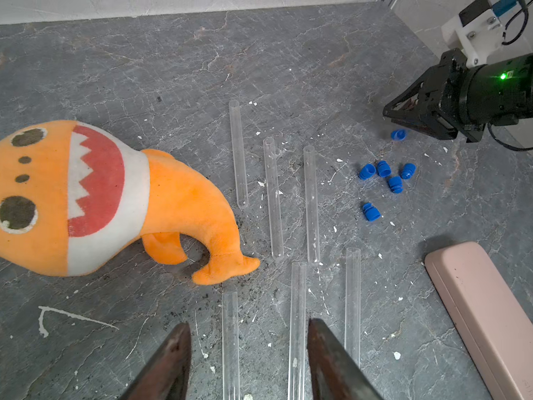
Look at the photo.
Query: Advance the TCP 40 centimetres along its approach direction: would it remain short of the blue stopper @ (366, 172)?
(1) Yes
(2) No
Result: 2
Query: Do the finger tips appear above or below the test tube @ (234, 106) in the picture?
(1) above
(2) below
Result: 2
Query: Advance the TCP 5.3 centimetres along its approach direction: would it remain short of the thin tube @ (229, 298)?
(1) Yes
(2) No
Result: 1
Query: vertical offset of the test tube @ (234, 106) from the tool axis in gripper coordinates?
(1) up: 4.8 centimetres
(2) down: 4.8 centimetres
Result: 1
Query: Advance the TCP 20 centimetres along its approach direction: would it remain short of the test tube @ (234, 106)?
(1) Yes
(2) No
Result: 1
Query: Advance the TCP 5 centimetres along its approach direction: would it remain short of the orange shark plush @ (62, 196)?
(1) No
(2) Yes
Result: 2
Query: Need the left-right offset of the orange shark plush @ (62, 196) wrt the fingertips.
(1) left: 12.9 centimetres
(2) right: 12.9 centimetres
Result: 1
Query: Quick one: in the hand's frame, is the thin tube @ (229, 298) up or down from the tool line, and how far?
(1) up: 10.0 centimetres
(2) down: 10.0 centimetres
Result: 2
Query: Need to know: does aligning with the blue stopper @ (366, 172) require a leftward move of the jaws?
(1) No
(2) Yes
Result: 1
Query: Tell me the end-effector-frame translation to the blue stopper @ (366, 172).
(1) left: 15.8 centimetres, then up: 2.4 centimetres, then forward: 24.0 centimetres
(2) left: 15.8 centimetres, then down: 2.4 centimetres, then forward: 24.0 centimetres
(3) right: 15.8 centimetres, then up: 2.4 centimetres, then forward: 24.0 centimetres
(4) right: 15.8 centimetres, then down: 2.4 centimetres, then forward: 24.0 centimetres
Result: 4
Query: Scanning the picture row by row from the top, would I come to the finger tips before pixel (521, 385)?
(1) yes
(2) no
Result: 1
